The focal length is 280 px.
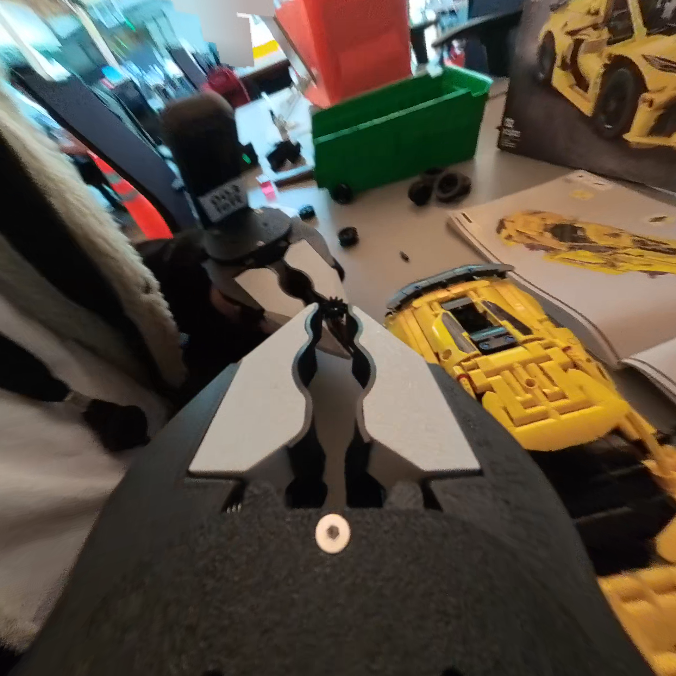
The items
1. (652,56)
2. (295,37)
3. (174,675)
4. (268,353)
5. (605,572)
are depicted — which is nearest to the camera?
(174,675)

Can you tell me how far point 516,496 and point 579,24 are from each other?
1.780ft

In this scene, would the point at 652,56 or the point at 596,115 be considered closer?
the point at 652,56

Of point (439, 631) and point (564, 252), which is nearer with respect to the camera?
point (439, 631)

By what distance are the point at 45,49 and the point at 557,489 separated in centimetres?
674.8

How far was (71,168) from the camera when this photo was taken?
0.186m

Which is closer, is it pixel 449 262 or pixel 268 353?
pixel 268 353

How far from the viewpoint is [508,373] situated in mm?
172

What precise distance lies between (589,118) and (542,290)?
0.277m

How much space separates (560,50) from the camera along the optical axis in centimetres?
35.7

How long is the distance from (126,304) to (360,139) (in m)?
0.427

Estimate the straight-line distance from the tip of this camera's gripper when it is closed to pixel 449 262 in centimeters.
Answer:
25.0

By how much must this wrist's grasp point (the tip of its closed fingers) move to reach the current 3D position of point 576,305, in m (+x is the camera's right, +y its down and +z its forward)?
(0.209, -0.013, 0.096)

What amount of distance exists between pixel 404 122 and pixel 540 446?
1.615ft

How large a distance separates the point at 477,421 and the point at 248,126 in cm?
148.0

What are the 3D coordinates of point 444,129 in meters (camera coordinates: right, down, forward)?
(0.173, -0.337, 0.459)

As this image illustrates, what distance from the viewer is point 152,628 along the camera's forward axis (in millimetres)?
40

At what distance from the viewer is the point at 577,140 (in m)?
0.381

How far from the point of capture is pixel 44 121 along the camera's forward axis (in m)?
2.250

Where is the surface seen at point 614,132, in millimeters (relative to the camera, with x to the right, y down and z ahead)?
(334, -248, 342)

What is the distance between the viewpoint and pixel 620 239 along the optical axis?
29.3 cm

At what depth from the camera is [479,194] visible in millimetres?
423

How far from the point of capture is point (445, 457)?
0.217 feet

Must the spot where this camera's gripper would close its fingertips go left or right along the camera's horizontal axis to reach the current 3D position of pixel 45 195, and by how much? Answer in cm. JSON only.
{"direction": "left", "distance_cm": 15.2}

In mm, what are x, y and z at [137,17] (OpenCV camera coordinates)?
(-2689, -4302, 3810)

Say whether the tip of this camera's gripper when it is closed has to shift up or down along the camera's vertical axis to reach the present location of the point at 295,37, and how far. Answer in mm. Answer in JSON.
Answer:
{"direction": "up", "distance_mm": 920}

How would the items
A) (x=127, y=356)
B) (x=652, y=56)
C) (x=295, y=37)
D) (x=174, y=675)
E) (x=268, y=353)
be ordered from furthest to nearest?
1. (x=295, y=37)
2. (x=652, y=56)
3. (x=127, y=356)
4. (x=268, y=353)
5. (x=174, y=675)
